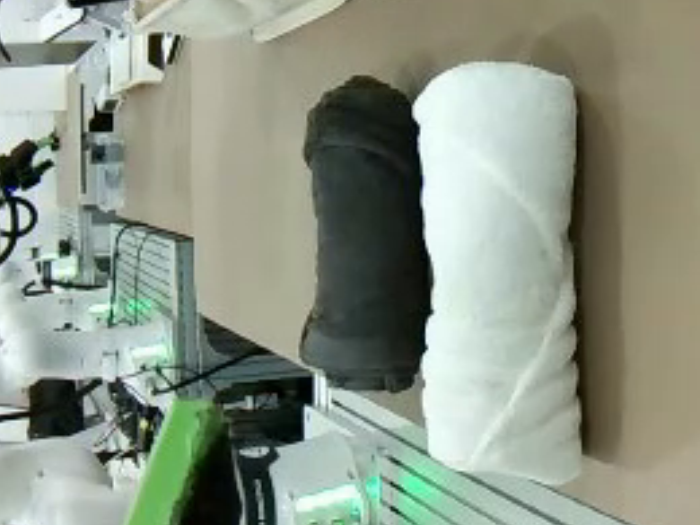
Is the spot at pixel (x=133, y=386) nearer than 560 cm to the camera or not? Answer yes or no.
yes

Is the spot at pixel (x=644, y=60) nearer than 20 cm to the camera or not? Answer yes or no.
no

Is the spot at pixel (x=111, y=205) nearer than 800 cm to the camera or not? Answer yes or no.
yes

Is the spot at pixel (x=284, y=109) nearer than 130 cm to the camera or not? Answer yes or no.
yes

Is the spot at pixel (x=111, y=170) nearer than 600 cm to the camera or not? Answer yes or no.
yes

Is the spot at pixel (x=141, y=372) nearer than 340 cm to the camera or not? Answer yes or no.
yes

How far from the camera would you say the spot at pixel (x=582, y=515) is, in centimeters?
roughly 76 cm

